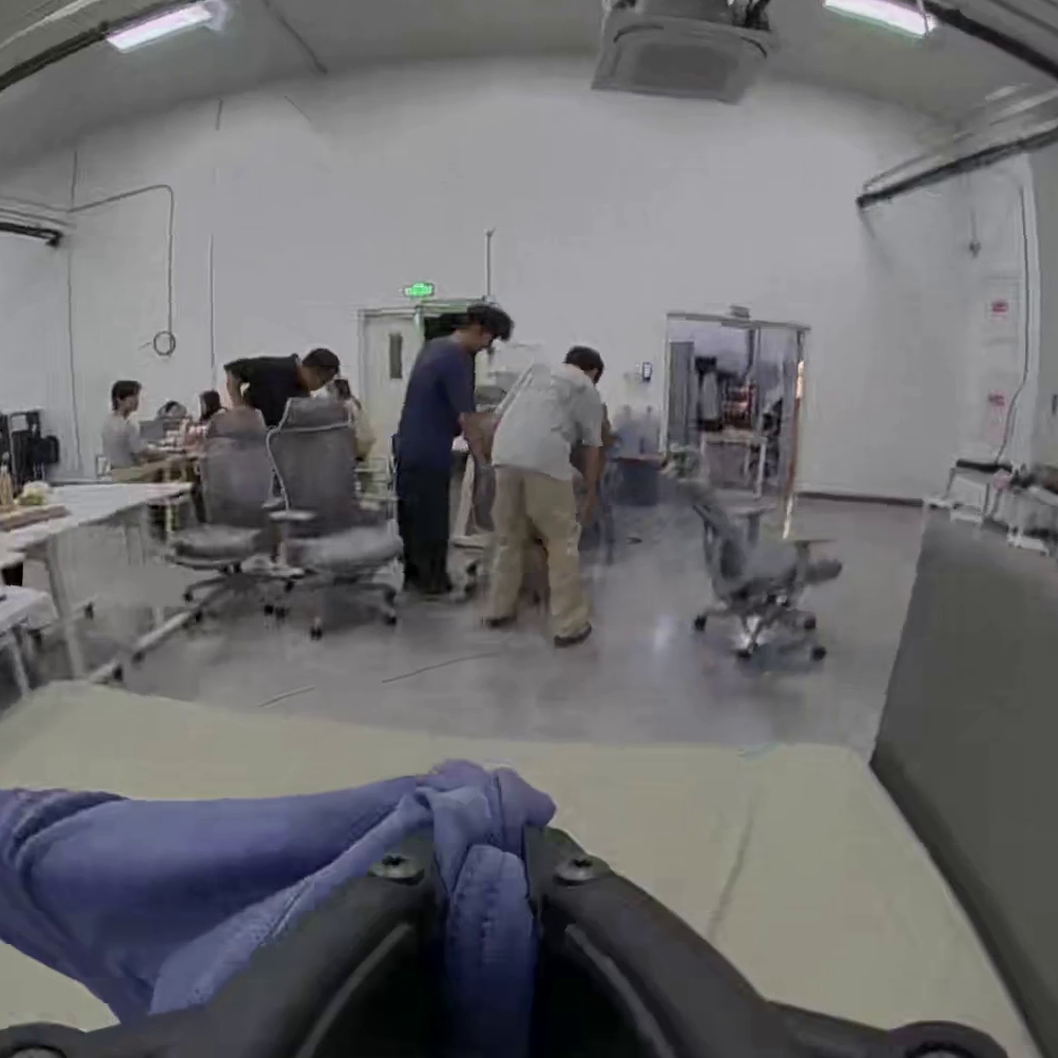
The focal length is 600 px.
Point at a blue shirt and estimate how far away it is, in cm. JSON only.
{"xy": [444, 372], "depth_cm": 286.0}
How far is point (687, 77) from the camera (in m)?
2.777
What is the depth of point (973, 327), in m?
5.419
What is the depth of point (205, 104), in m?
5.678
